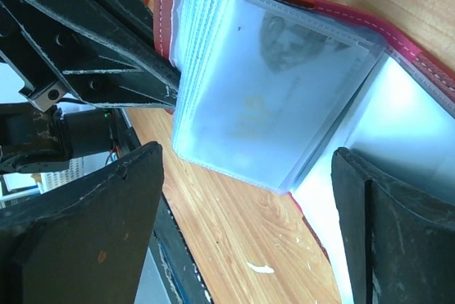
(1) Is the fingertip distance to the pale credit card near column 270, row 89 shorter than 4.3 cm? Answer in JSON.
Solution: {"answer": true}
